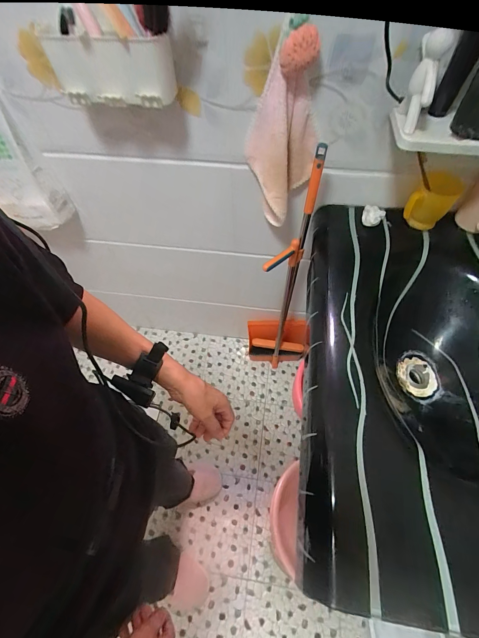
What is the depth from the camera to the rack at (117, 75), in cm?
54.3
